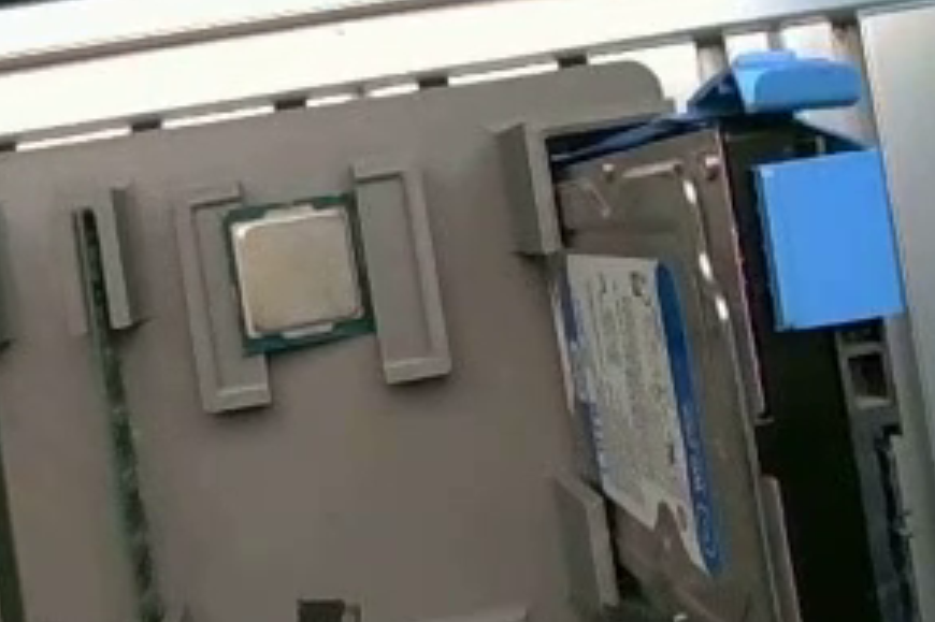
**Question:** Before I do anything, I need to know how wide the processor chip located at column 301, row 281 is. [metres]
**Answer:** 0.033

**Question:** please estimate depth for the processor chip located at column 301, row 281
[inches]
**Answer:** 13.1

